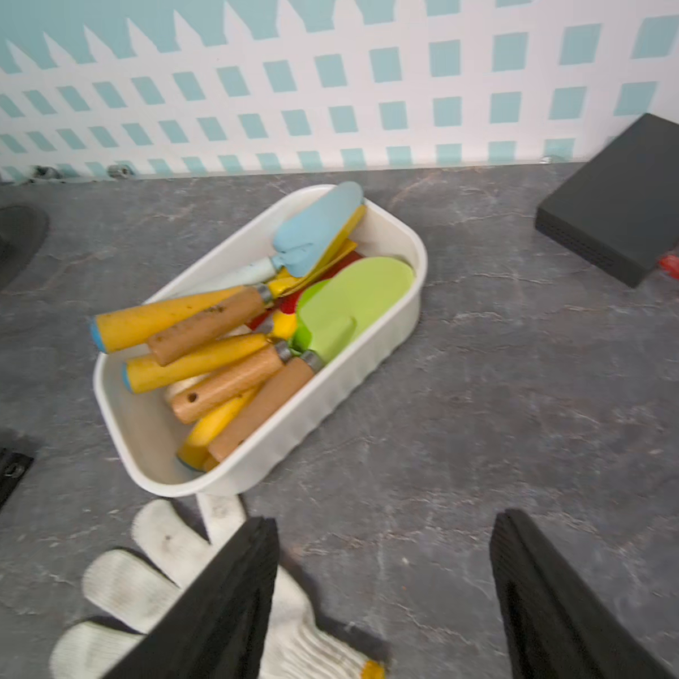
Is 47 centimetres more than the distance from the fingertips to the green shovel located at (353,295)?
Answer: Yes.
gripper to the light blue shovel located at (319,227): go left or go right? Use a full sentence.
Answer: With respect to the fingers, the light blue shovel located at (319,227) is located on the left.
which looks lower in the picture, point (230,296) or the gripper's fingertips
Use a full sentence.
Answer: The gripper's fingertips are lower in the picture.
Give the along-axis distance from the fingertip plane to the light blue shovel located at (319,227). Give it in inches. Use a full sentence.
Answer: Ignoring sideways offset, the light blue shovel located at (319,227) is ahead of the fingertips along the approach axis by 10.4 inches.
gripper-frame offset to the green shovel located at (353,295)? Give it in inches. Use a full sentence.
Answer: The TCP reaches the green shovel located at (353,295) after a tool-frame translation of 1.0 inches to the left, 0.8 inches down and 8.2 inches forward.
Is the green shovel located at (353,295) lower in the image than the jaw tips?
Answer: No.
